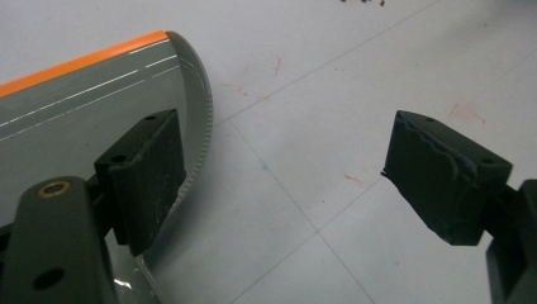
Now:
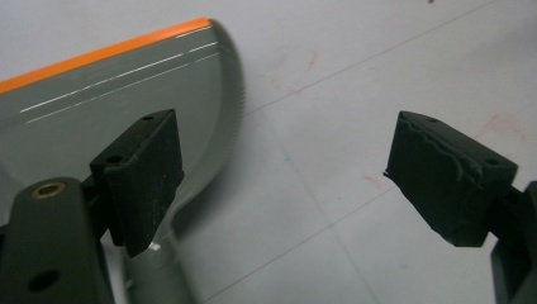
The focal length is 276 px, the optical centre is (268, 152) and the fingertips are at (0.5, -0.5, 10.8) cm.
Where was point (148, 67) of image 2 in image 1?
[101, 86]
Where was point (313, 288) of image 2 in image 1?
[308, 301]
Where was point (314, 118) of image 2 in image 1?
[286, 122]
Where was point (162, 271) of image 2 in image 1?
out of view
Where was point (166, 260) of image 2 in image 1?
[142, 293]
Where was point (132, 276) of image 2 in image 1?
out of view
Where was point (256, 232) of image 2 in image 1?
[240, 249]
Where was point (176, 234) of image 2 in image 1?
[149, 267]
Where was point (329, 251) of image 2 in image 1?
[320, 258]
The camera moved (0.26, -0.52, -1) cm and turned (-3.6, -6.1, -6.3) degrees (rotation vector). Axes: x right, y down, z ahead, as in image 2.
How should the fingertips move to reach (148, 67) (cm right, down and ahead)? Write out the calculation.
In image 1: (101, 86)
Lens distortion: small, but the parallax is too slight for a reliable depth
Depth by eye ≈ 20.0 cm
Right of the camera = (x − centre x) × depth / focal length = (148 − 268) × 20.0 / 276 = -8.7 cm
Down from the camera = (y − centre y) × depth / focal length = (67 − 152) × 20.0 / 276 = -6.2 cm
From the fingertips = (right, down, depth) − fingertips = (-8.7, -6.2, 20.0) − (0.5, -0.5, 10.8) = (-9.2, -5.7, 9.2) cm
Is that point where the fingertips would close? no
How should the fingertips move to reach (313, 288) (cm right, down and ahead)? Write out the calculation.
In image 1: (308, 301)
Lens distortion: small
Corrected for the turn = (308, 301) rotated by (3.6, 6.1, 6.3) degrees = (321, 287)
Parallax in x = 321 − 313 = 8 px, too small to triangulate
Depth by eye ≈ 15.2 cm
Right of the camera = (x − centre x) × depth / focal length = (313 − 268) × 15.2 / 276 = 2.5 cm
Down from the camera = (y − centre y) × depth / focal length = (288 − 152) × 15.2 / 276 = 7.5 cm
From the fingertips = (right, down, depth) − fingertips = (2.5, 7.5, 15.2) − (0.5, -0.5, 10.8) = (2.0, 8.0, 4.4) cm
Is that point where the fingertips would close? no
